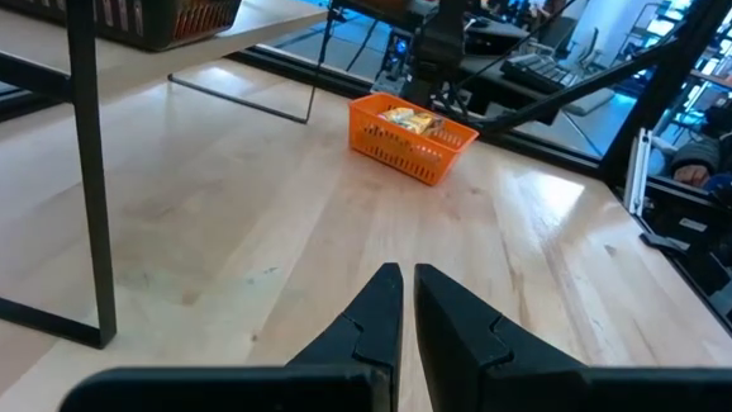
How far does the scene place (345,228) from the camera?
39.3cm

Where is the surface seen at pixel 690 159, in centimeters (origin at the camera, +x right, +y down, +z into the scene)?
(103.5, -14.9, 128.6)

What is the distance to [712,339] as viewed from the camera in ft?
1.31

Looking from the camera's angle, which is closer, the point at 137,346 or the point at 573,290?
the point at 137,346

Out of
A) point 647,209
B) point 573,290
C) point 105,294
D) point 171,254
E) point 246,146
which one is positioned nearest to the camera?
point 105,294

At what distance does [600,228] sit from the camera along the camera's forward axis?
0.55 m

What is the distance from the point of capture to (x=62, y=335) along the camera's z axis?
0.751 feet

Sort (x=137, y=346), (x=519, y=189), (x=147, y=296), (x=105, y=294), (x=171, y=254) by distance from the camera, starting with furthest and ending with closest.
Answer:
(x=519, y=189)
(x=171, y=254)
(x=147, y=296)
(x=137, y=346)
(x=105, y=294)

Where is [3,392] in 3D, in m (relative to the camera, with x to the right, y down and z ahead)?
(-0.177, 0.091, 0.199)

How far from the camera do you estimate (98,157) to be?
0.572 feet

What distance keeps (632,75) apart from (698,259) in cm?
37.7

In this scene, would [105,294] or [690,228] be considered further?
[690,228]

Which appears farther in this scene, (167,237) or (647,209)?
(647,209)

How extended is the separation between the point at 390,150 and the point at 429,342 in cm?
44.6

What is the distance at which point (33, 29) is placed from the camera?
0.18 meters

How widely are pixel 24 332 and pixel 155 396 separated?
26.1cm

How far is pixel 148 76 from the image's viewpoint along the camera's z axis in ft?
0.65

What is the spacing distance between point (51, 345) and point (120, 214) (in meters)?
0.12

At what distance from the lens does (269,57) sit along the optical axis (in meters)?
0.75

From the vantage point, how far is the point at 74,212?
31.3 centimetres

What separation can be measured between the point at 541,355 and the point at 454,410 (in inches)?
0.87

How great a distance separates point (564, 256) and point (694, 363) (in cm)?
14.7

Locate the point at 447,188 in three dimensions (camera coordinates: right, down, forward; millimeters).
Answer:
(105, -23, 529)
